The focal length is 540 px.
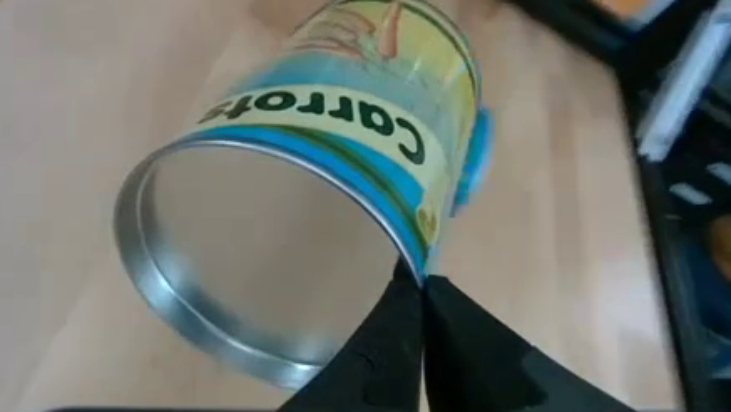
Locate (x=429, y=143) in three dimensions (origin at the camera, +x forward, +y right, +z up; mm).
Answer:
(123, 14, 14)

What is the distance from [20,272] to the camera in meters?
0.192

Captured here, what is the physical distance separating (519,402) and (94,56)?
0.261m

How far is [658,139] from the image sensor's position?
46.9 centimetres

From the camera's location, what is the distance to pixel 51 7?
25.7 centimetres

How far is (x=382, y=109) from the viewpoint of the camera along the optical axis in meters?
0.119

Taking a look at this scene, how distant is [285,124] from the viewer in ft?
0.351

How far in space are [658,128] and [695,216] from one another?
0.236m

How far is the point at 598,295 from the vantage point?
0.341 metres

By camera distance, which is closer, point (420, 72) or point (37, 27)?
point (420, 72)

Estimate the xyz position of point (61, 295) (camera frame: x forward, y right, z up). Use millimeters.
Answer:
(194, -110, -32)

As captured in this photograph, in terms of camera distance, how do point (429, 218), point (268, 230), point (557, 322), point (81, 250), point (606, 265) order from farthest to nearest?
1. point (606, 265)
2. point (557, 322)
3. point (81, 250)
4. point (268, 230)
5. point (429, 218)

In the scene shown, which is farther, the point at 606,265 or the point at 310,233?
the point at 606,265

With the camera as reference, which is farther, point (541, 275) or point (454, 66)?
point (541, 275)

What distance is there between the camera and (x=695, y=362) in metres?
0.349

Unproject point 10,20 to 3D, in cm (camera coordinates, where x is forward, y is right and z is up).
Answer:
(24.3, -16.1, 8.4)

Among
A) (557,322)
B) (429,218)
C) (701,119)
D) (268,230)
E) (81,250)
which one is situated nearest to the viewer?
(429,218)

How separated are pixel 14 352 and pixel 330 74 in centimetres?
14.4

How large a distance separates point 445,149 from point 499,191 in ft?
0.744

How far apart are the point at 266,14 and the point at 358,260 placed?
246 mm

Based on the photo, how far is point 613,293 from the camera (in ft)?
1.146

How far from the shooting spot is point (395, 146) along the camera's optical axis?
11.4 centimetres

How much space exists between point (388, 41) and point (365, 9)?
0.018 m
